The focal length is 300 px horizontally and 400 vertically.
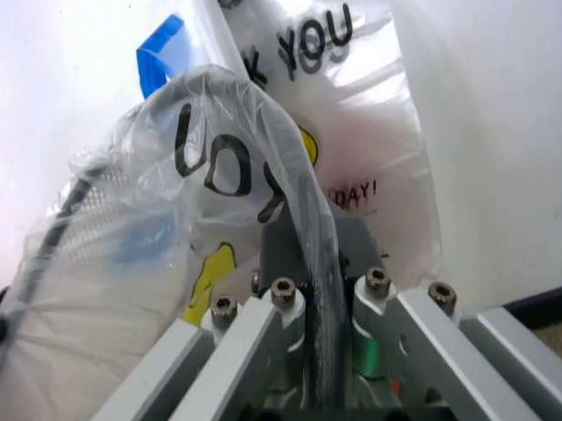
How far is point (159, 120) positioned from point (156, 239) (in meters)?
0.061

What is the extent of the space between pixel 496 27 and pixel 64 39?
0.518m

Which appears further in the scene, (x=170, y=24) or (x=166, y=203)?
(x=170, y=24)

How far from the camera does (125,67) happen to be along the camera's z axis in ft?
1.221

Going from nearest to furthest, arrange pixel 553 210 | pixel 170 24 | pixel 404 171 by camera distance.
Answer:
pixel 170 24 < pixel 404 171 < pixel 553 210

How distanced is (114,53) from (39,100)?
12.9cm

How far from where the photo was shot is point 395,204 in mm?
345

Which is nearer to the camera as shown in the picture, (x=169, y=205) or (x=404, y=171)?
(x=169, y=205)

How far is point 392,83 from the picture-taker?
1.002 ft

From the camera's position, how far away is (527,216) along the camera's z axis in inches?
15.96

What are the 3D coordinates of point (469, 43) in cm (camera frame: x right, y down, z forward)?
(21.6, -14.4, 33.9)

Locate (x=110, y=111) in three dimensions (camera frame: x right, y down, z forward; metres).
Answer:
(-0.233, -0.101, 0.394)

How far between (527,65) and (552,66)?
2.7 centimetres

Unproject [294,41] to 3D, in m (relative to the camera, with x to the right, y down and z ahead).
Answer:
(0.014, -0.135, 0.313)

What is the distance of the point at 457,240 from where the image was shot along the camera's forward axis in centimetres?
42.2

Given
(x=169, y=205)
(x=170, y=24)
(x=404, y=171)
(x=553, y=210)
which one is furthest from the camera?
(x=553, y=210)

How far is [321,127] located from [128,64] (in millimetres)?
254

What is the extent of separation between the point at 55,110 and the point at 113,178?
0.993 feet

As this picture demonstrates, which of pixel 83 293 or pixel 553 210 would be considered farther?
pixel 553 210

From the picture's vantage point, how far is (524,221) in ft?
1.340

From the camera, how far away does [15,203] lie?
0.453 m

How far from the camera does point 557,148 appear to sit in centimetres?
37.2

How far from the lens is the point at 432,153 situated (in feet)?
1.249
